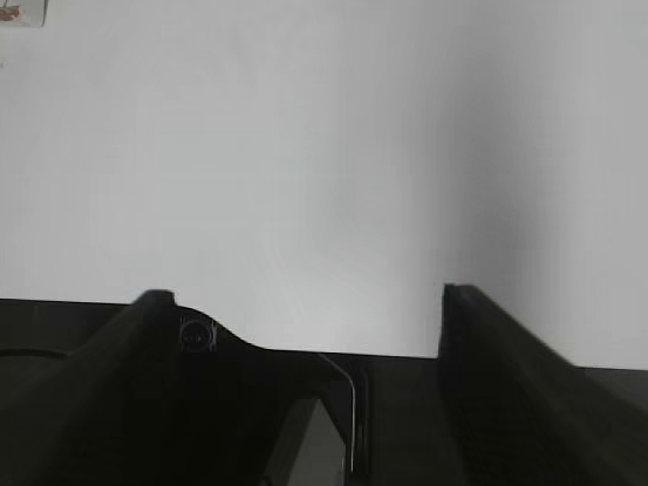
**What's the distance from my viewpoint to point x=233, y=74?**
approx. 353 mm

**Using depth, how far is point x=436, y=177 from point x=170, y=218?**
approx. 167 mm

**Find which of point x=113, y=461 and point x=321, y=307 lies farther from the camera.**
point x=321, y=307

